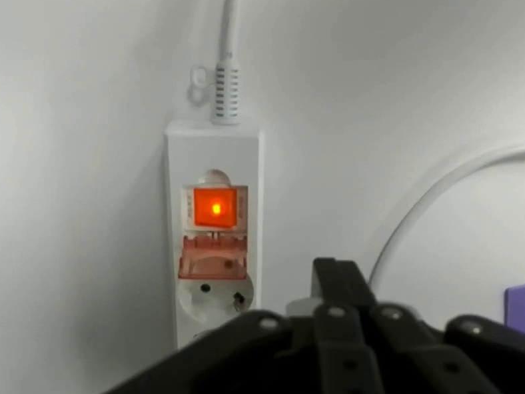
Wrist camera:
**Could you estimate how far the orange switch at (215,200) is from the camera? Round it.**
I'd say 10 inches.

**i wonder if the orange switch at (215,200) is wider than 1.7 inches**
no

